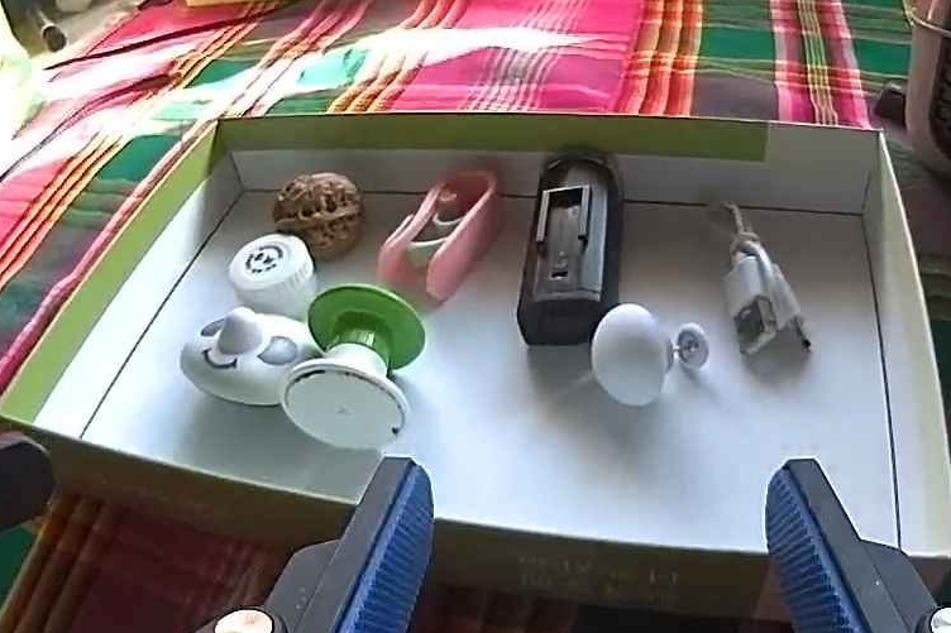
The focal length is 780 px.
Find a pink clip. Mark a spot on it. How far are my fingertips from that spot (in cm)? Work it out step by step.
Where the fingertips would meet: at (599, 495), depth ≈ 12.9 cm
Pink clip: at (454, 228), depth ≈ 24.4 cm
Forward = object depth − fingertip depth = 24.4 − 12.9 = 11.5 cm
Right of the fingertips ≈ -4.5 cm
Down from the fingertips ≈ -5.3 cm
Distance = √(forward² + right² + down²) = √(11.5² + (-4.5)² + (-5.3)²) = 13.4 cm
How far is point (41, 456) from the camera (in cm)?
12.8
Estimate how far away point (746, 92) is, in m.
0.316
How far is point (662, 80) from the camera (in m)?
0.332
